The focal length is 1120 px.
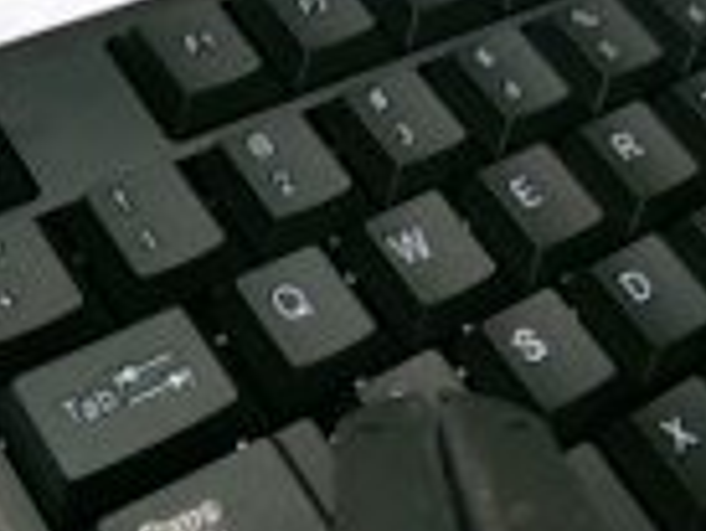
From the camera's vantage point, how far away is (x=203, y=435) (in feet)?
0.402

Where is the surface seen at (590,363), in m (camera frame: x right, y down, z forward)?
(0.030, 0.013, 0.141)

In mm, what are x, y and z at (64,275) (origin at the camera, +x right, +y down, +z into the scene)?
(-33, 1, 129)

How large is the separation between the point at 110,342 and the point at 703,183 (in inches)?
3.58

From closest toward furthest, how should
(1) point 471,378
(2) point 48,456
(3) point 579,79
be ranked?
(2) point 48,456 → (1) point 471,378 → (3) point 579,79

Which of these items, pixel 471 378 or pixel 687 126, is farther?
pixel 687 126

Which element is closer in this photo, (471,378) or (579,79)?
(471,378)

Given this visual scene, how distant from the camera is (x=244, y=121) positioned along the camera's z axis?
5.94 inches

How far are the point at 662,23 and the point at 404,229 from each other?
0.215ft

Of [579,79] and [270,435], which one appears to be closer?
[270,435]

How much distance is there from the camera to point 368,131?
0.505 feet

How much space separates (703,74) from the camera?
176 mm

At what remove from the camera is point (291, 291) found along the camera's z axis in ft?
0.446

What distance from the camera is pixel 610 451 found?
140 millimetres

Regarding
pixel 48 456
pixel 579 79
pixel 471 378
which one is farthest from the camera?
pixel 579 79

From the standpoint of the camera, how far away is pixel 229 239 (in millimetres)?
139

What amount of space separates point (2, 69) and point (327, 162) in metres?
0.044

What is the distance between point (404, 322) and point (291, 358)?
1.9 centimetres

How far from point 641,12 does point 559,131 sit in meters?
0.032

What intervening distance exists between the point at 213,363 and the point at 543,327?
44 millimetres

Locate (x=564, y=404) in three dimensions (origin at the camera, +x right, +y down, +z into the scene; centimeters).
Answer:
(2.6, 1.7, 13.8)

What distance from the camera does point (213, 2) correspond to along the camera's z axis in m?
0.163

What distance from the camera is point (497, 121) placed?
16.2 cm
